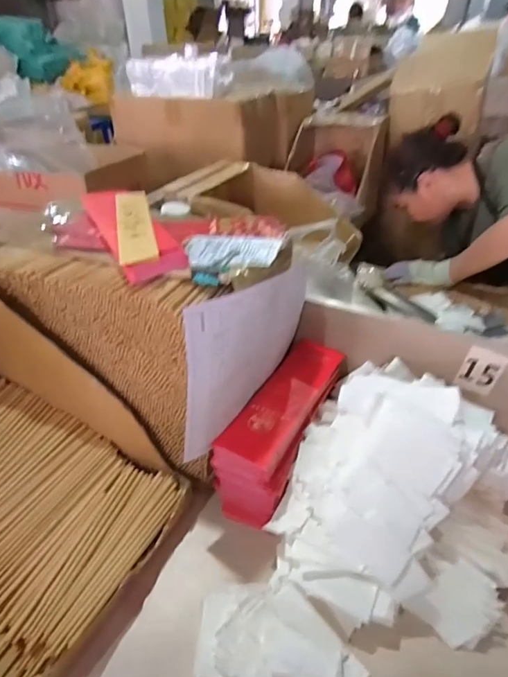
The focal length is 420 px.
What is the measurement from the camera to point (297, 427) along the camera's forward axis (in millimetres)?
575

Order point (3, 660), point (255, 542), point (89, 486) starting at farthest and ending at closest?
point (255, 542) → point (89, 486) → point (3, 660)

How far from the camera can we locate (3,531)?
1.621 ft

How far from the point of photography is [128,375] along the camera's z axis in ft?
1.905

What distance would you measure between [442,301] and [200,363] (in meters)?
0.747

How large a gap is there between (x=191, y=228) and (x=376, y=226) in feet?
3.440

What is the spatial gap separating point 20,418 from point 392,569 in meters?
0.558

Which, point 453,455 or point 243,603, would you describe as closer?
point 243,603

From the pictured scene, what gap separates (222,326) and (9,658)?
442mm

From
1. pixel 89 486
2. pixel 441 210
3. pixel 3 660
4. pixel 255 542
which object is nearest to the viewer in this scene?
pixel 3 660

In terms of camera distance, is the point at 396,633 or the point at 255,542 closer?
the point at 396,633

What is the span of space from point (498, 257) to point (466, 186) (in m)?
0.297

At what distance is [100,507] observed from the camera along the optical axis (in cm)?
54.3

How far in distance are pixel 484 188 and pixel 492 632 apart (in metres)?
1.005

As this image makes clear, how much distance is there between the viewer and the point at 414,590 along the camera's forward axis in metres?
0.445

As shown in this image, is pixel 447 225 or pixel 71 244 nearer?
pixel 71 244

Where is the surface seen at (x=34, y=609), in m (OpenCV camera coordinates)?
(-0.250, 0.308, 0.431)

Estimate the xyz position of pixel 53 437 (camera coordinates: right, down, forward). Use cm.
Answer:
(-30.3, 15.1, 60.7)

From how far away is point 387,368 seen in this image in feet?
2.079

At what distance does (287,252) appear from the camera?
0.635m

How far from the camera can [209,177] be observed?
117.5 centimetres

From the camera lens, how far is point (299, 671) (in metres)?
0.408

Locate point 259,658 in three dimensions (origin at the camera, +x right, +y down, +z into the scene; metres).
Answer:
(0.007, 0.337, 0.403)
